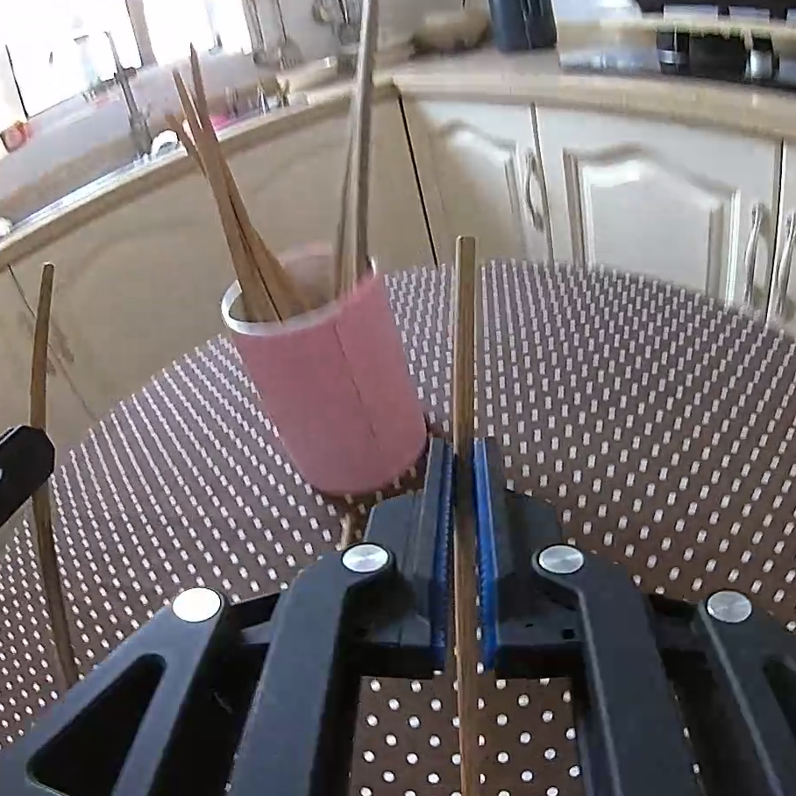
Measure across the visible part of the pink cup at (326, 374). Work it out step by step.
Physical size ≈ 7.7 cm
Edges: (259, 405), (400, 342)
Size in the image = √((400 − 259)² + (405 − 342)²) = 154 px
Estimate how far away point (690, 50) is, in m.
0.744
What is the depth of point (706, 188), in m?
0.626
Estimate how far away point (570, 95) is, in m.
0.726
